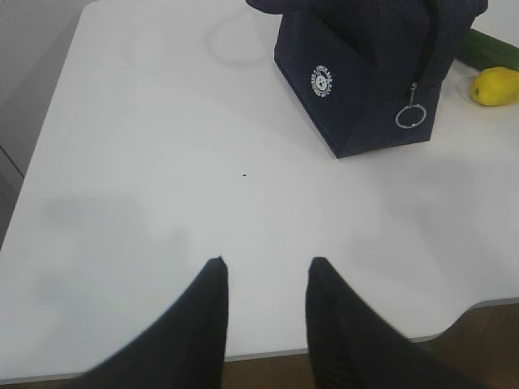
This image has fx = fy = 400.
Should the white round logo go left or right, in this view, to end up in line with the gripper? left
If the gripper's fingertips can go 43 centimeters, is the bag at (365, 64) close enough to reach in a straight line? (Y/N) Y
